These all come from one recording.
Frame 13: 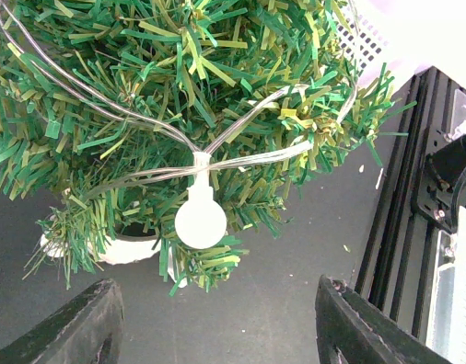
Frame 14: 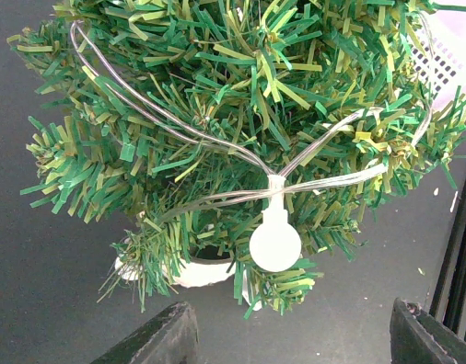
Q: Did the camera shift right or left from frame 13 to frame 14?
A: left
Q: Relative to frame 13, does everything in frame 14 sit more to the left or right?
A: right
